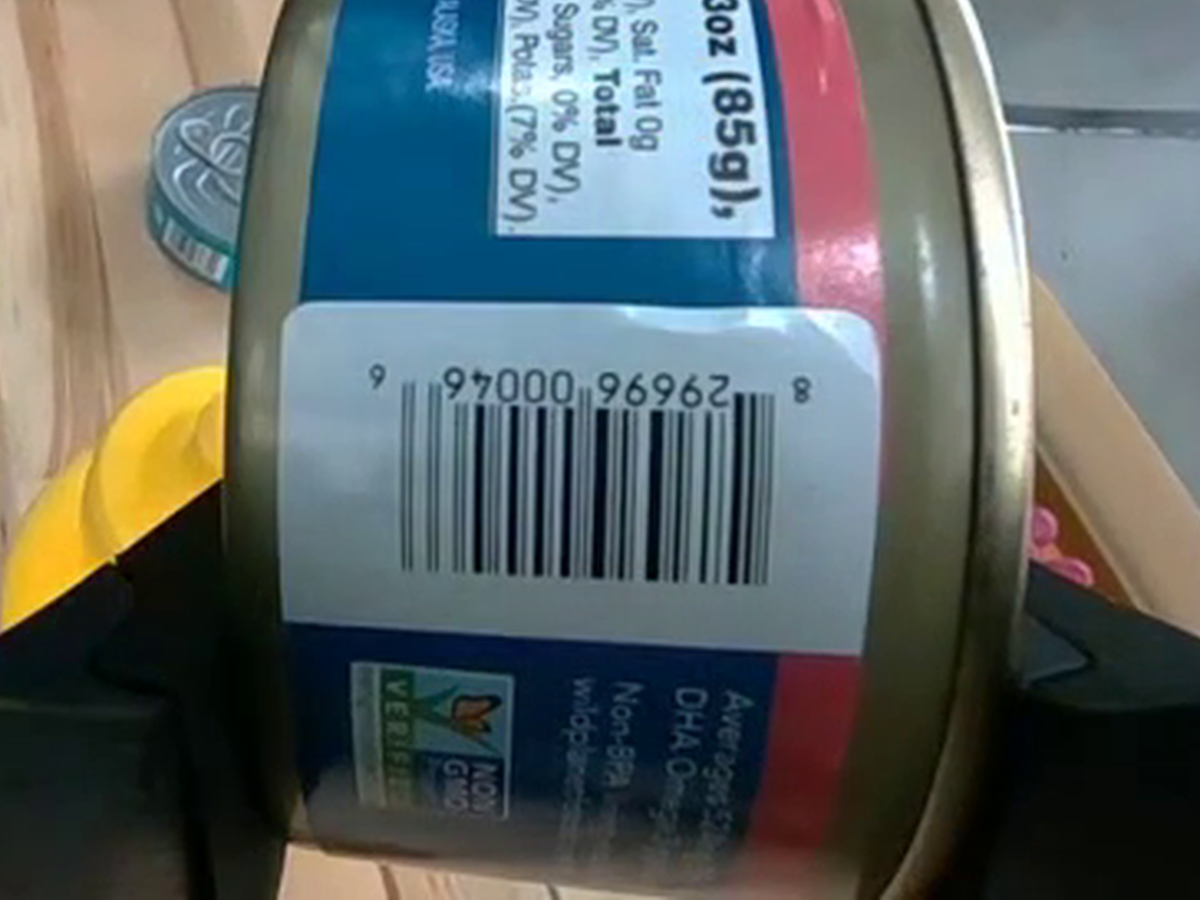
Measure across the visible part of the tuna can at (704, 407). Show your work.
True size ≈ 4.4 cm
Opposite edges: (229, 407), (1030, 407)
Size in pixels = 1030 − 229 = 801 px
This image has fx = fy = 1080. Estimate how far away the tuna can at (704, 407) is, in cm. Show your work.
Distance from the camera = focal length × true size ÷ size in pixels = 1080 × 4.4 ÷ 801 = 5.9 cm
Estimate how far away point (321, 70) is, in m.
0.068
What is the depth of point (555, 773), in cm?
6.4
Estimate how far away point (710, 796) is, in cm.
6.4
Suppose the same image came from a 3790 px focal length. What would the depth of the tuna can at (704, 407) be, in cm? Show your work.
Distance from the camera = focal length × true size ÷ size in pixels = 3790 × 4.4 ÷ 801 = 20.8 cm
